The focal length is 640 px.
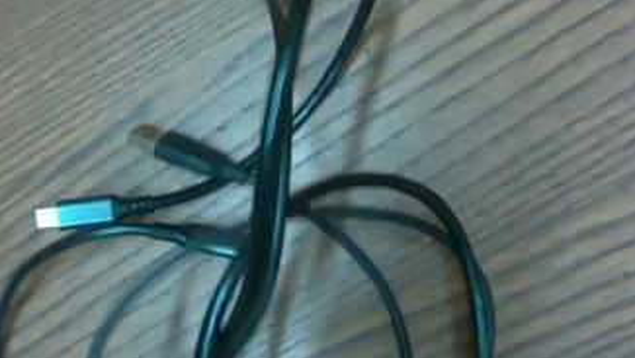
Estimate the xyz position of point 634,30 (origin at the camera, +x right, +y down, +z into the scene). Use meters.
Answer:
(0.116, -0.055, 0.250)

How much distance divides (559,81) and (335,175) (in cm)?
9.1

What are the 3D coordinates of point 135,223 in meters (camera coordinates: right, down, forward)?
(-0.075, 0.018, 0.254)

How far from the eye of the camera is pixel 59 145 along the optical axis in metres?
0.26

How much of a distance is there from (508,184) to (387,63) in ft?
0.21

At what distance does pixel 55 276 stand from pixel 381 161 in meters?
0.14

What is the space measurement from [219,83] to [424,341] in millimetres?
129

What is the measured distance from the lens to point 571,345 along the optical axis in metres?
0.24

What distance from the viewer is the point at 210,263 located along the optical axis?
0.25 meters

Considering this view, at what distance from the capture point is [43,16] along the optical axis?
263mm

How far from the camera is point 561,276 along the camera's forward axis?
0.24 m

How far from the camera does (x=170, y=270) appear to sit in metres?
0.25

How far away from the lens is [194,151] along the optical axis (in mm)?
255

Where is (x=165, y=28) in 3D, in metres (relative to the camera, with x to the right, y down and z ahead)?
(-0.064, -0.063, 0.260)

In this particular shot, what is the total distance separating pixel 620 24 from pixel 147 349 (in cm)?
22.1

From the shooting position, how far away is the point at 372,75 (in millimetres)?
254

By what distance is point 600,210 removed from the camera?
246 millimetres

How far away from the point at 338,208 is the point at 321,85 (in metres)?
0.05
